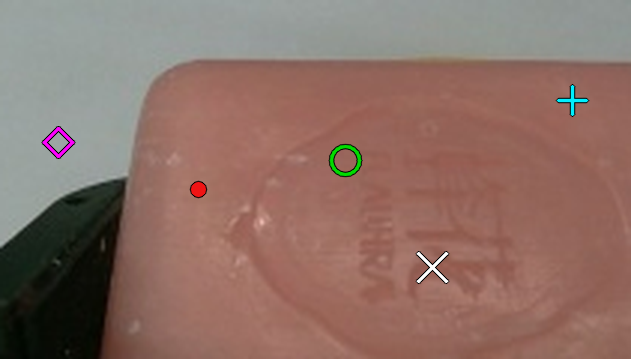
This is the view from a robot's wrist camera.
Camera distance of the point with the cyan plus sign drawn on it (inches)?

3 inches.

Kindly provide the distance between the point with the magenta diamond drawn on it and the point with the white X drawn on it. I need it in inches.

7 inches.

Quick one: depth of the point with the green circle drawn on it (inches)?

3 inches.

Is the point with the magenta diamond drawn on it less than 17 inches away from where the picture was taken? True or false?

True.

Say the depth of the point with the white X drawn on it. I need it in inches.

3 inches.

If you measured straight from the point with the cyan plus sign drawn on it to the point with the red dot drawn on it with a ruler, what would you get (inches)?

2 inches.

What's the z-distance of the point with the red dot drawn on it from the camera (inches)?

3 inches.

